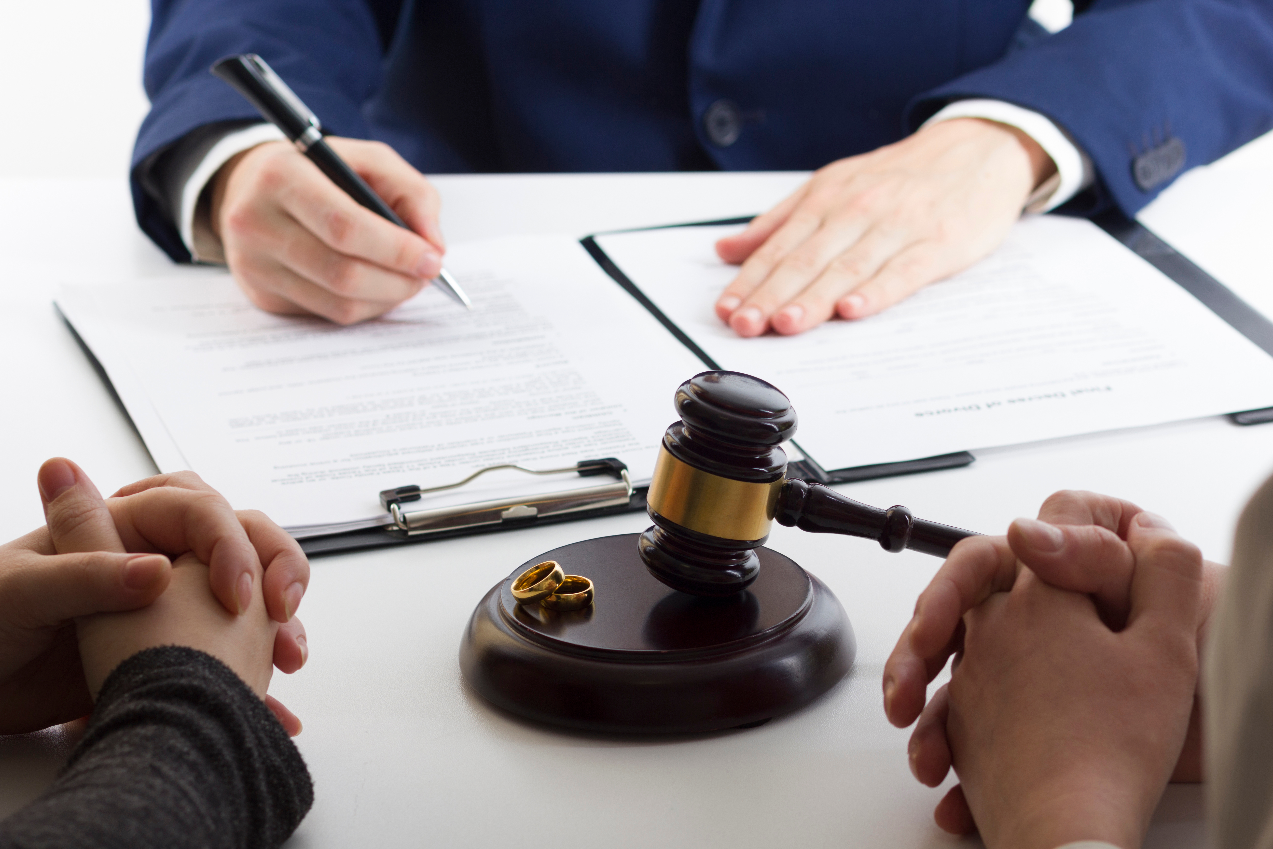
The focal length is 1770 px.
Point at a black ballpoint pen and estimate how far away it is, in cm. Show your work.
Position in the image: (311, 138)
Edges: (229, 56), (471, 308)
Apparent size = √((471 - 229)² + (308 - 56)²) = 349 px
Physical size ≈ 13.7 cm
Depth = focal length × physical size / apparent size = 1770 × 13.7 / 349 = 69.5 cm
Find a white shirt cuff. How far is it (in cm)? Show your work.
Position in the image: (1045, 139)
Edges: (955, 101), (1086, 187)
Apparent size = √((1086 - 955)² + (187 - 101)²) = 157 px
Physical size ≈ 7.2 cm
Depth = focal length × physical size / apparent size = 1770 × 7.2 / 157 = 81.2 cm
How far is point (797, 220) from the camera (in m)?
0.761
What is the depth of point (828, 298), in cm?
70.4
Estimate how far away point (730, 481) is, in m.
0.482
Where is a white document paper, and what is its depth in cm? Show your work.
Position in the image: (394, 385)
Edges: (118, 390), (699, 369)
Apparent size = √((699 - 118)² + (390 - 369)²) = 581 px
Physical size ≈ 21.0 cm
Depth = focal length × physical size / apparent size = 1770 × 21.0 / 581 = 64.0 cm
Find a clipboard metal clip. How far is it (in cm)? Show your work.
Position in the image: (511, 505)
Edges: (391, 516), (630, 483)
Apparent size = √((630 - 391)² + (516 - 483)²) = 241 px
Physical size ≈ 7.6 cm
Depth = focal length × physical size / apparent size = 1770 × 7.6 / 241 = 55.8 cm
